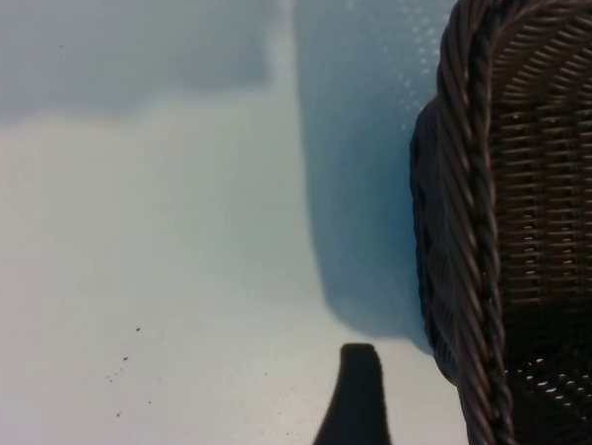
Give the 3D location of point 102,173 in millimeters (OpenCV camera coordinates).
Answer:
(-114, -29, 301)

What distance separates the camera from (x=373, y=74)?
321mm

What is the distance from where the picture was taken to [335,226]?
12.84 inches

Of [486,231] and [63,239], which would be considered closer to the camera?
[486,231]

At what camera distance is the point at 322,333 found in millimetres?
331

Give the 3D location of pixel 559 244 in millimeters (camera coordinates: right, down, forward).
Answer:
(168, 14, 327)

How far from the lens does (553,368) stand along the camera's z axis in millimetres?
322

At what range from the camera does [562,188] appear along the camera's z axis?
0.321 m

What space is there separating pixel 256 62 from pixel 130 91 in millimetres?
77

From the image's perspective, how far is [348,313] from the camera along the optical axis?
33.2 centimetres

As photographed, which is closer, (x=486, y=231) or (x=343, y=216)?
(x=486, y=231)

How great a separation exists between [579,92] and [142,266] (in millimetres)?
284

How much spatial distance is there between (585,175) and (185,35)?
26.2cm

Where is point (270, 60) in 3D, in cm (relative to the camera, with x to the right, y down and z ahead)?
(-1.6, -9.9, 31.0)

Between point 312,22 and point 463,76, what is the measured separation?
143 millimetres

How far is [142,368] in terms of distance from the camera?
313 millimetres

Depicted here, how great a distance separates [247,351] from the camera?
32.3cm

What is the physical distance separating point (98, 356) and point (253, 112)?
173mm

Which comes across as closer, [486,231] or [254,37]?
[486,231]

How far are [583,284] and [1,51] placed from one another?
37.7 cm

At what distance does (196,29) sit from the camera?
30.2 cm
